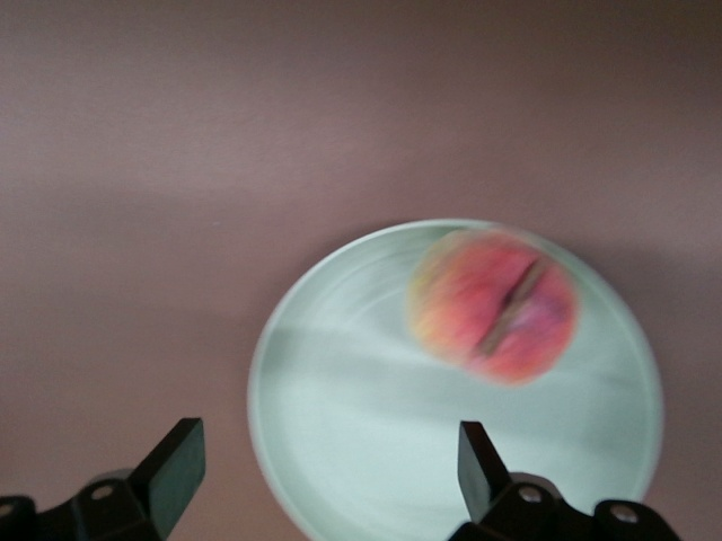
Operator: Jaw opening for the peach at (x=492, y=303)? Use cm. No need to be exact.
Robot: 8 centimeters
